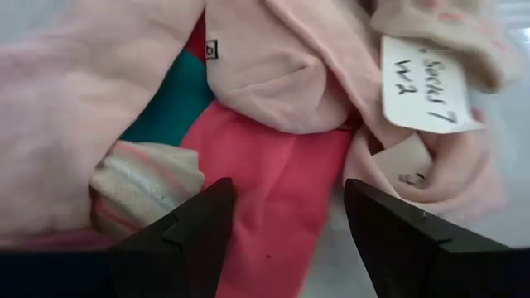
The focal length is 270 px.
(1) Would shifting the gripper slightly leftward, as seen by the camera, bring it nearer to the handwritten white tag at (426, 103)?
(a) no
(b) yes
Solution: a
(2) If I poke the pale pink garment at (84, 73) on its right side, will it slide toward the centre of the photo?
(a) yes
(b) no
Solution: b
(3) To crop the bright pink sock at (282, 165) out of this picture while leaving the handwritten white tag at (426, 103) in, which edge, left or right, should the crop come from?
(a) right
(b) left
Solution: b
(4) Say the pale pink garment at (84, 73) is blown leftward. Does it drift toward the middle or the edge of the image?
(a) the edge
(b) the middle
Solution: a
